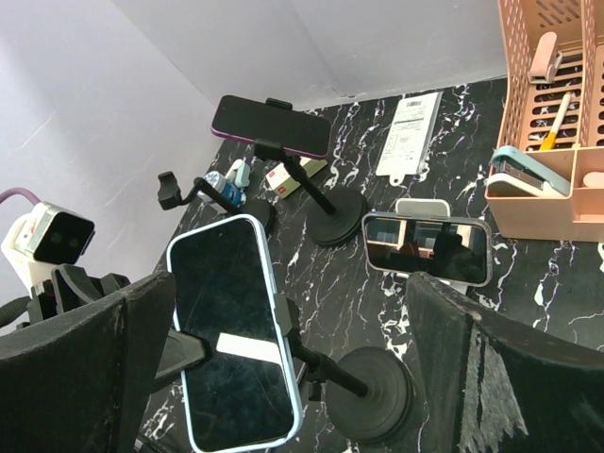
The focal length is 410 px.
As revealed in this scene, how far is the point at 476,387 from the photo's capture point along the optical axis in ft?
0.29

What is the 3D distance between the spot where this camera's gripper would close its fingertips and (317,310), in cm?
47.5

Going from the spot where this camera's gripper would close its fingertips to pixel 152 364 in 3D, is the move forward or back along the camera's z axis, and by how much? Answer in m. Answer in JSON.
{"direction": "back", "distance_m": 0.021}

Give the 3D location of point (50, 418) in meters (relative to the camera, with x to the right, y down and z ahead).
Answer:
(-0.048, 0.036, 0.077)

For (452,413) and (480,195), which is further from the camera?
(480,195)

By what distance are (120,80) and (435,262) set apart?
2.573 feet

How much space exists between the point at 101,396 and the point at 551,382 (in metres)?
0.09

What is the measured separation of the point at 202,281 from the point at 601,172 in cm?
42.8

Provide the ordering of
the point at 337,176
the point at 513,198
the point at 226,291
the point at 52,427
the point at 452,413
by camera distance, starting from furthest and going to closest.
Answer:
1. the point at 337,176
2. the point at 513,198
3. the point at 226,291
4. the point at 452,413
5. the point at 52,427

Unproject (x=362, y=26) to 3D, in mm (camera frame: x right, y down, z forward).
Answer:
(103, -337, 690)

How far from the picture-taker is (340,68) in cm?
78.8

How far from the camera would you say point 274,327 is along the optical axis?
0.866ft

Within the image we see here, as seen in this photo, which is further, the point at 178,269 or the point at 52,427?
the point at 178,269

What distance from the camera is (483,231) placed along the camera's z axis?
0.41 m

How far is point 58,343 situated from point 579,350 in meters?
0.10

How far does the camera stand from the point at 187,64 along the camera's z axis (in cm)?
96.8

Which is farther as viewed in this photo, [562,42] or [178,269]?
[562,42]

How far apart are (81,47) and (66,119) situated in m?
0.15

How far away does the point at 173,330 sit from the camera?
272 millimetres

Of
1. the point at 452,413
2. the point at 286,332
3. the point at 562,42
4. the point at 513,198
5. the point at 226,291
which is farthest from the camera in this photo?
the point at 562,42

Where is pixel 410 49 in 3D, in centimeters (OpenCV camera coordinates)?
(18.4, -30.0, 69.1)

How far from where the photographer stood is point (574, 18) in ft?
1.79

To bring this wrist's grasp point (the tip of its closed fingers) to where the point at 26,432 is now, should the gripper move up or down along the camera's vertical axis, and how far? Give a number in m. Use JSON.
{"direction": "down", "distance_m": 0.016}

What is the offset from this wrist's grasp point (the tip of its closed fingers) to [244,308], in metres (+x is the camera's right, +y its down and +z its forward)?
(-0.033, 0.035, 0.124)

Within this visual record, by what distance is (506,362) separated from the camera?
75 millimetres

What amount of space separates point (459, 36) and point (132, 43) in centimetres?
68.5

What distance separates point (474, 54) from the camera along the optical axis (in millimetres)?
653
